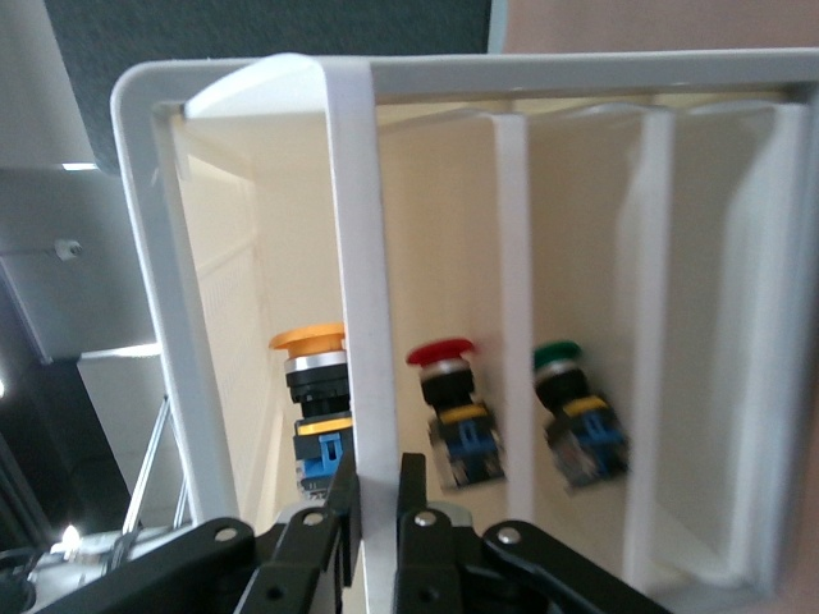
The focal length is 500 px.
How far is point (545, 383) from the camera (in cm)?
28.3
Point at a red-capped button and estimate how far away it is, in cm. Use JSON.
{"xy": [451, 348], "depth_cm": 26.7}
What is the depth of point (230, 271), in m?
0.277
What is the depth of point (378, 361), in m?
0.140
